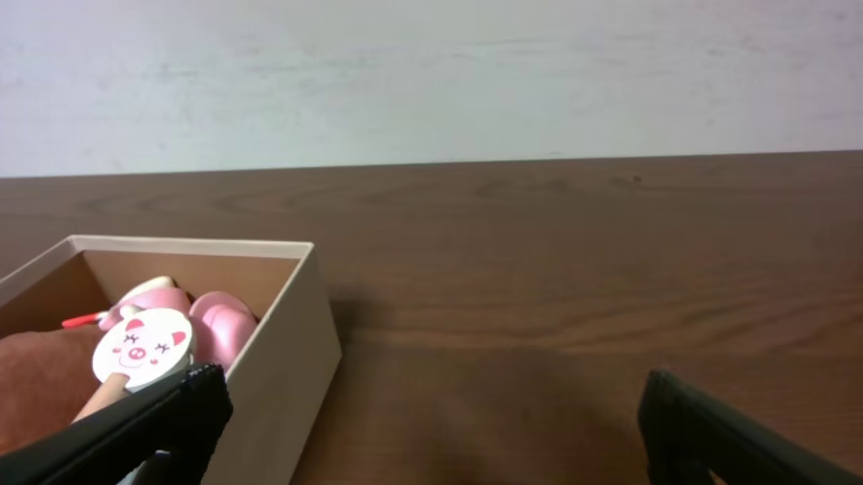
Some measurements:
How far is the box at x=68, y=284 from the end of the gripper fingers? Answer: about 31.6cm
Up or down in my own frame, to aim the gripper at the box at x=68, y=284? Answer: down
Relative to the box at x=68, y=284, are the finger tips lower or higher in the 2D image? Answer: lower
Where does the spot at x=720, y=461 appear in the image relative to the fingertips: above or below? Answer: below
